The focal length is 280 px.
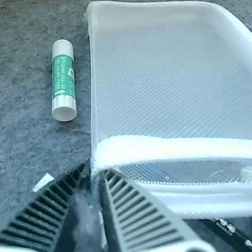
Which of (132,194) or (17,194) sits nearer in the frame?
(132,194)

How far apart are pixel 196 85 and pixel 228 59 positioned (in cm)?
4.2

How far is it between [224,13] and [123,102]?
146mm

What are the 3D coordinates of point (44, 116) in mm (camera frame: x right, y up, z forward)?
(-68, 8, 233)

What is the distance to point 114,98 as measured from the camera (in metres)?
0.231

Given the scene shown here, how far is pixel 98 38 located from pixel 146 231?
0.745 feet

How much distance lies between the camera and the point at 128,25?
28.7 cm

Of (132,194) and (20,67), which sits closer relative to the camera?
(132,194)

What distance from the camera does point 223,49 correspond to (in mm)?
269

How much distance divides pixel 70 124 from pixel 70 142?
0.66 inches

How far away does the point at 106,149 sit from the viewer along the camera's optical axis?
130 mm

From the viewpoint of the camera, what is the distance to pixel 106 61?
10.27 inches

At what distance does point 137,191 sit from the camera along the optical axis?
0.347ft

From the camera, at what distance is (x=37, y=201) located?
0.099m

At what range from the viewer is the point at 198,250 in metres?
0.077

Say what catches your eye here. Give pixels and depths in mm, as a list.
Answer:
- pouch (176, 80): 248 mm

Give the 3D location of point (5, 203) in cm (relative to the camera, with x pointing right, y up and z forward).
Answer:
(-8.4, -5.4, 19.3)

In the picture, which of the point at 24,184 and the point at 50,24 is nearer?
the point at 24,184
